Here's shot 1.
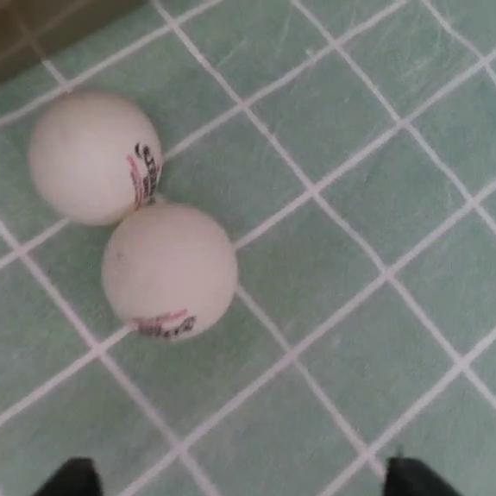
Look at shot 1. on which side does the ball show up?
left
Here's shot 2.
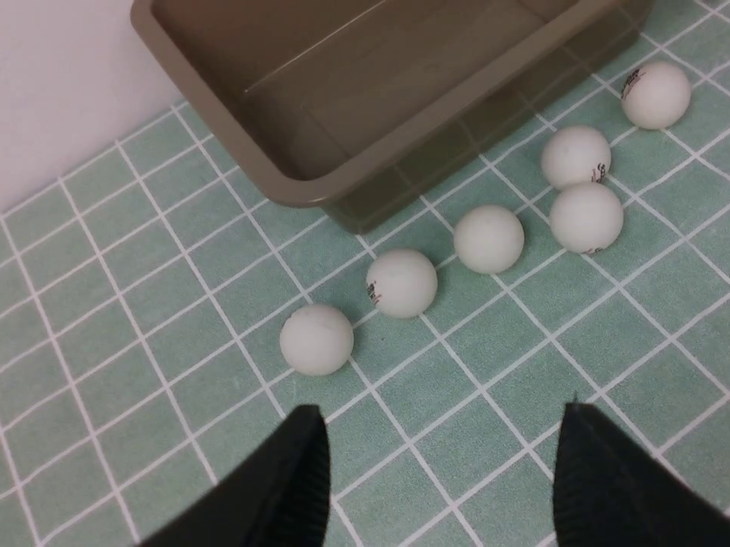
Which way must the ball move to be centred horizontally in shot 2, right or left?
left
